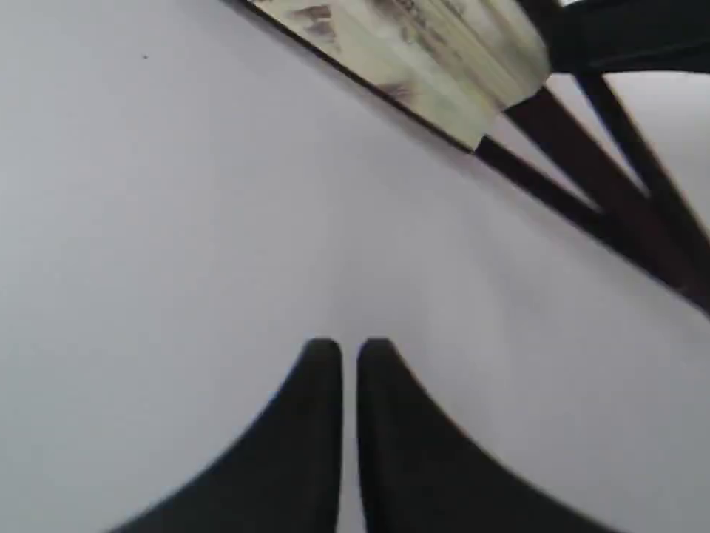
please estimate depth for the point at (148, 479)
22.4 centimeters

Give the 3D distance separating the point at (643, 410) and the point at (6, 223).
30.6 centimeters

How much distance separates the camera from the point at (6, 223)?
20.3 centimeters

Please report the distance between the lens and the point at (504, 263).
30.8 centimeters

